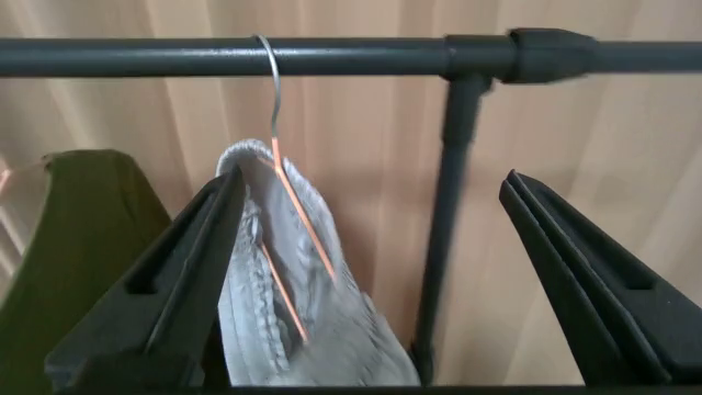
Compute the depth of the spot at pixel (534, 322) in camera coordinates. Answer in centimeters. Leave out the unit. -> 87.9
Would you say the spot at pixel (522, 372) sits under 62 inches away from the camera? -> Yes
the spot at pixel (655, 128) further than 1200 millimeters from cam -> No
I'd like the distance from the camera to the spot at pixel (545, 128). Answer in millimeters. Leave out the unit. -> 555
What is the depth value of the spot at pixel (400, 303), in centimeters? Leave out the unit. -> 76.1
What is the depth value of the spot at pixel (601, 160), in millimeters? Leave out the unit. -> 616
